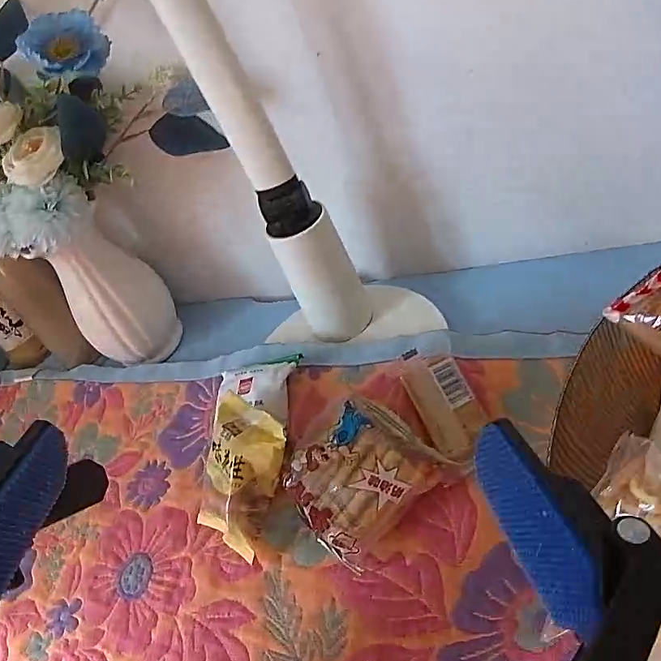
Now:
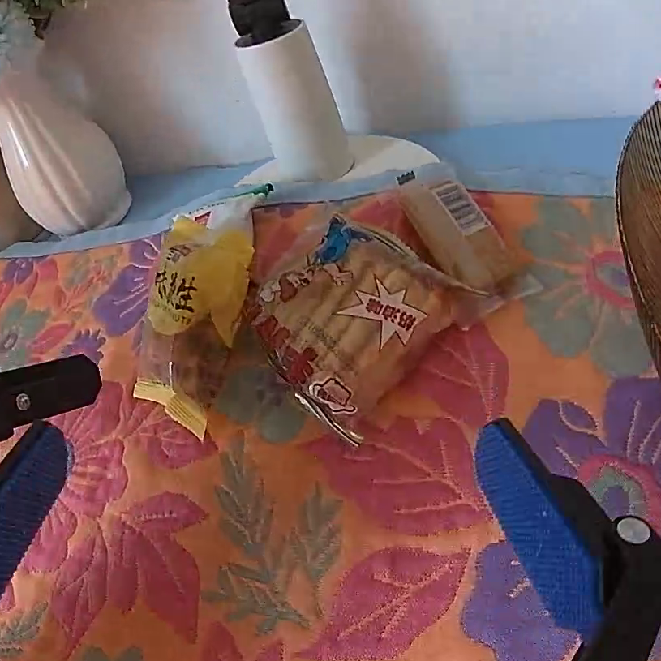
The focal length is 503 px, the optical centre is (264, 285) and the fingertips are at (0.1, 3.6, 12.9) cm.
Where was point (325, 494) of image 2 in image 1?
[338, 605]
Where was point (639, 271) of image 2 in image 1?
[573, 454]
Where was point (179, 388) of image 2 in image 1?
[233, 524]
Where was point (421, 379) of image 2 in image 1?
[411, 523]
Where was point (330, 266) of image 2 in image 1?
[343, 448]
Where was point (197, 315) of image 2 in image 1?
[246, 480]
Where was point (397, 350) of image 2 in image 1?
[391, 509]
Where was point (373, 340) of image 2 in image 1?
[372, 505]
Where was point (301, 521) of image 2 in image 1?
[320, 623]
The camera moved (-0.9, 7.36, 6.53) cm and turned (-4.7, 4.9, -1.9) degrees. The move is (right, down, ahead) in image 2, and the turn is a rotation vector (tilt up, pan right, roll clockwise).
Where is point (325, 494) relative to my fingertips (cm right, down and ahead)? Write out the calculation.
Match in image 1: (338, 605)
Lens distortion: too large to triangulate
Estimated depth: about 17.6 cm
Right of the camera: about 2.3 cm
Down from the camera: about 7.8 cm
From the fingertips = (right, down, depth) - fingertips = (2.3, 7.8, 17.6) - (0.1, 3.6, 12.9) = (2.2, 4.2, 4.7) cm
Would closing now pinch that exact spot? no
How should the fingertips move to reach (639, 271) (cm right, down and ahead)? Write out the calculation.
Match in image 1: (573, 454)
Lens distortion: too large to triangulate
Estimated depth: about 12.3 cm
Right of the camera: about 11.6 cm
Down from the camera: about -0.4 cm
From the fingertips = (right, down, depth) - fingertips = (11.6, -0.4, 12.3) - (0.1, 3.6, 12.9) = (11.5, -4.0, -0.6) cm
Would closing now pinch that exact spot? no
